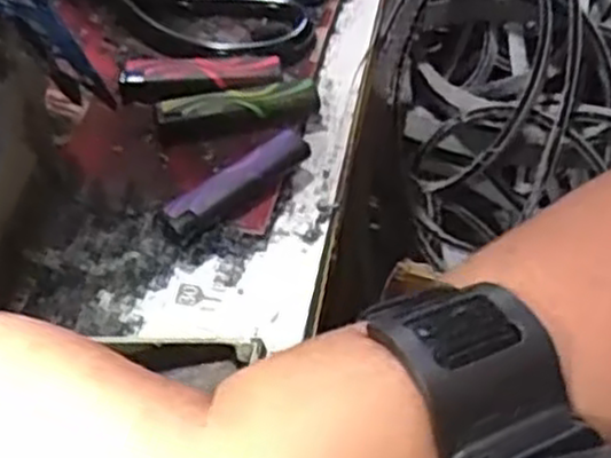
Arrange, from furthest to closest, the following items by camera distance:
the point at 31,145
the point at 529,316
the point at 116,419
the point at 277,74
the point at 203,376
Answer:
the point at 277,74
the point at 31,145
the point at 203,376
the point at 529,316
the point at 116,419

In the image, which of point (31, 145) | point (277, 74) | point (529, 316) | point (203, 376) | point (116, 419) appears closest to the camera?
point (116, 419)

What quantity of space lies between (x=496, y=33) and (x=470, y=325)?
548mm

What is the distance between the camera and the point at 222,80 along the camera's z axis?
0.43 meters

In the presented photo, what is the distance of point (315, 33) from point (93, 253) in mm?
180

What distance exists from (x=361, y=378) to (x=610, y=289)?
0.07m

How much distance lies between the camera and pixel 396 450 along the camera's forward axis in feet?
0.61

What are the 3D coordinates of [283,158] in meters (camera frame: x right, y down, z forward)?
(-0.010, -0.032, 0.391)

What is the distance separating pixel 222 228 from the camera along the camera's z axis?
376 millimetres

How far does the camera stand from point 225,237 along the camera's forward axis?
1.235 feet

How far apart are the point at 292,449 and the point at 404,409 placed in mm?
27

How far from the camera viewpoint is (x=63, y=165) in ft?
1.29

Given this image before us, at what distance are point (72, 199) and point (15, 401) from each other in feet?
0.68

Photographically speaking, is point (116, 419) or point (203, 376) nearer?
point (116, 419)

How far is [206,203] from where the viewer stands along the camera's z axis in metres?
0.37

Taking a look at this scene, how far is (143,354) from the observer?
0.30 m

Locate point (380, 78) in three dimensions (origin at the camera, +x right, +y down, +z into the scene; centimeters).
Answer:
(5.6, -11.4, 65.0)

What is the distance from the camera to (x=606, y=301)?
0.691ft

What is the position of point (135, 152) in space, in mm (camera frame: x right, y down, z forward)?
(-79, -35, 403)

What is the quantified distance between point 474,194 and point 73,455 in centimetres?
55.3

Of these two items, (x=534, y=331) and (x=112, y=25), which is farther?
(x=112, y=25)

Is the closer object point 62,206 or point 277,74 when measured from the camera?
point 62,206

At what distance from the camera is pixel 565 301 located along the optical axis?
0.21m
